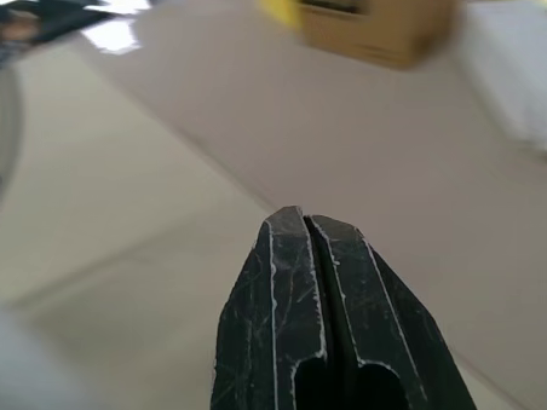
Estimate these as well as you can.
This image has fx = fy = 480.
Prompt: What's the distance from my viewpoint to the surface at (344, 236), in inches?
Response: 3.1

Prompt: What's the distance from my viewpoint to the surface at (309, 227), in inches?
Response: 3.3

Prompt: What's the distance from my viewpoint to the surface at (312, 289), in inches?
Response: 2.6

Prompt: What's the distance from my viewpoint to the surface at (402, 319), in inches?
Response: 2.6

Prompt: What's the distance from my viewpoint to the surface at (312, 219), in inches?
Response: 3.4

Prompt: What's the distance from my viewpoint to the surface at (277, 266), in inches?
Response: 2.8

